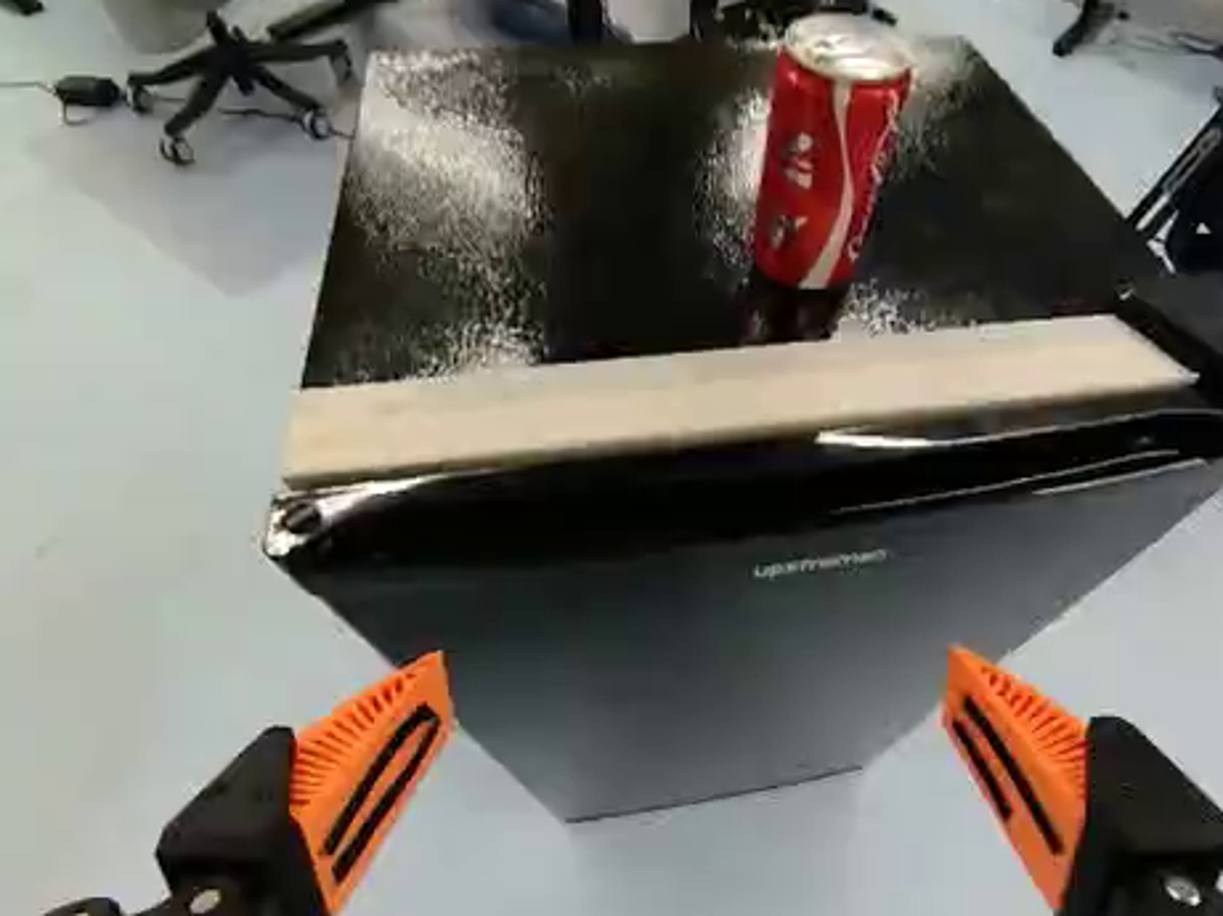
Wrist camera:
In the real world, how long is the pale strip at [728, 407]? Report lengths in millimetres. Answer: 418 millimetres
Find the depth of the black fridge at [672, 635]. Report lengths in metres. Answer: 0.370 metres
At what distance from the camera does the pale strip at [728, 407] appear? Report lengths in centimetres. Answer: 28.9 centimetres
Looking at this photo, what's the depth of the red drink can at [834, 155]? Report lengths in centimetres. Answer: 27.2 centimetres
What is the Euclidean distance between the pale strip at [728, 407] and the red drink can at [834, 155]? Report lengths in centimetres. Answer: 11.6 centimetres
